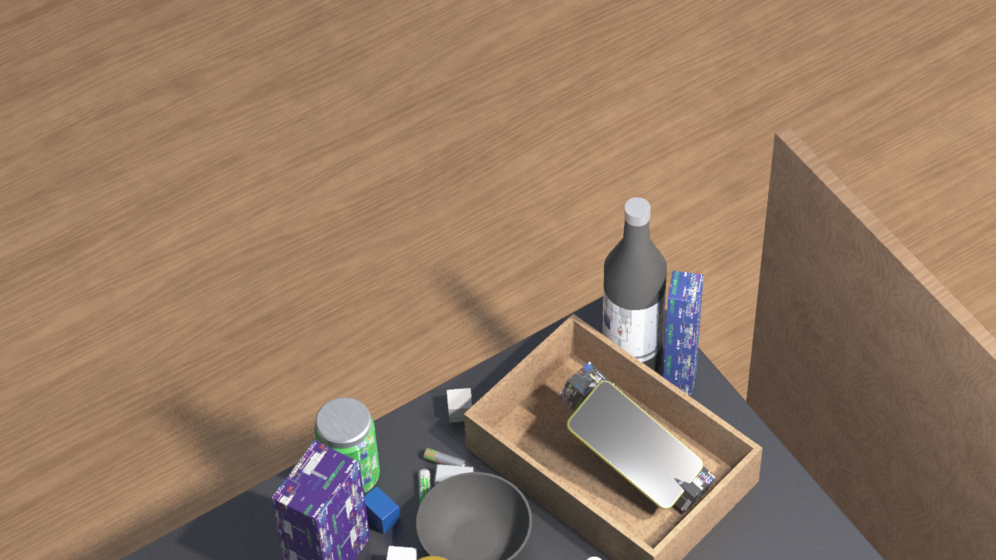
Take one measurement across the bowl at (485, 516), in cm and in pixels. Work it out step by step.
Physical span ≈ 13.6 cm
Edge pixels: (416, 516), (531, 516)
Apparent span = 531 - 416 = 115 px
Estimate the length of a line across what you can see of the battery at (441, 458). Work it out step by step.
Physical span ≈ 5.0 cm
Edge pixels: (425, 453), (463, 466)
Apparent span = √((463 - 425)² + (466 - 453)²) = 40 px
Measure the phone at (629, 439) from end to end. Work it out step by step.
Physical span ≈ 14.0 cm
Edge pixels: (583, 401), (674, 477)
Apparent span = √((674 - 583)² + (477 - 401)²) = 119 px
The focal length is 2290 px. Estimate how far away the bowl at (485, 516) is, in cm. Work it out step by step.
Depth = focal length × physical span / apparent span = 2290 × 13.6 / 115 = 270.8 cm
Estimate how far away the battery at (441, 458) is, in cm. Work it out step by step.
Depth = focal length × physical span / apparent span = 2290 × 5.0 / 40 = 286.2 cm
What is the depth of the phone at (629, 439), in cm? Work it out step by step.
Depth = focal length × physical span / apparent span = 2290 × 14.0 / 119 = 269.4 cm
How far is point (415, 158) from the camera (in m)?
4.33
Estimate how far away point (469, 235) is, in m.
4.22
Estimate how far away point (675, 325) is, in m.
2.75
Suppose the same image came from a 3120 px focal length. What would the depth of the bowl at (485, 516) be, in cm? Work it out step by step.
Depth = focal length × physical span / apparent span = 3120 × 13.6 / 115 = 369.0 cm
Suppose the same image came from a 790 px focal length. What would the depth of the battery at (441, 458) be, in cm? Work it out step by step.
Depth = focal length × physical span / apparent span = 790 × 5.0 / 40 = 98.8 cm
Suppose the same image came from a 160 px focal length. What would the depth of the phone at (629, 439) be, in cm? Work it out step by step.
Depth = focal length × physical span / apparent span = 160 × 14.0 / 119 = 18.8 cm
